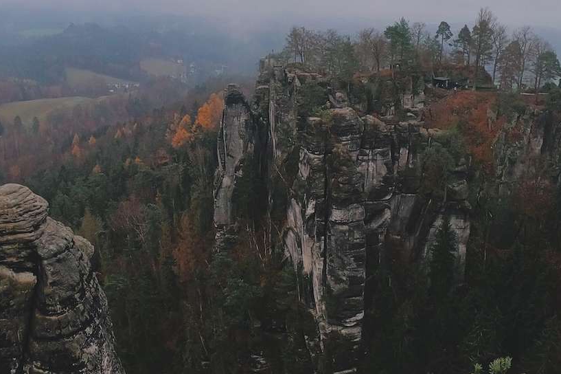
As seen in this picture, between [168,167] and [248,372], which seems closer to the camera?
[248,372]

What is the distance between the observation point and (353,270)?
1224 inches

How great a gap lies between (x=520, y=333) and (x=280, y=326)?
50.4 feet

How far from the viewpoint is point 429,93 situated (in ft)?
205

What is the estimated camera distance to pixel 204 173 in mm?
60712

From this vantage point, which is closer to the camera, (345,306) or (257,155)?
(345,306)

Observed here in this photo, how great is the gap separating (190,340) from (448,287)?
56.3 ft

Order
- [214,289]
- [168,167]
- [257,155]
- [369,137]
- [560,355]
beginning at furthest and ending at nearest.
[168,167]
[257,155]
[214,289]
[369,137]
[560,355]

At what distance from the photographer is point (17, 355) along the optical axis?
1543cm

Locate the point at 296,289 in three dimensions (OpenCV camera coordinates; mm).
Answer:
(1231, 6646, 37242)

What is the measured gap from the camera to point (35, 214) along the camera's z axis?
1549cm

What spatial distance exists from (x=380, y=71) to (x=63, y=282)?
5613cm

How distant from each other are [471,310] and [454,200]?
6.87 metres

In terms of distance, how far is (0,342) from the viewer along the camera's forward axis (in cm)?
1528

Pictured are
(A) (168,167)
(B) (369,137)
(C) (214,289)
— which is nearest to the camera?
(B) (369,137)

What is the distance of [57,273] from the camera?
15283mm

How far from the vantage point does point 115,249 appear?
6180 centimetres

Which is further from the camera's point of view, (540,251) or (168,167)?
(168,167)

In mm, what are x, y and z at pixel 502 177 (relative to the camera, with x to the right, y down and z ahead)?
(18438, -813, 45555)

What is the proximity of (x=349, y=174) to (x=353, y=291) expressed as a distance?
21.4ft

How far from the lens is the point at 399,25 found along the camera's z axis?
203 feet

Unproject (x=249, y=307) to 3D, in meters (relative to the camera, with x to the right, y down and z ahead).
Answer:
(-1.88, 8.06, 38.82)

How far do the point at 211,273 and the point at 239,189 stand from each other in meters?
9.01
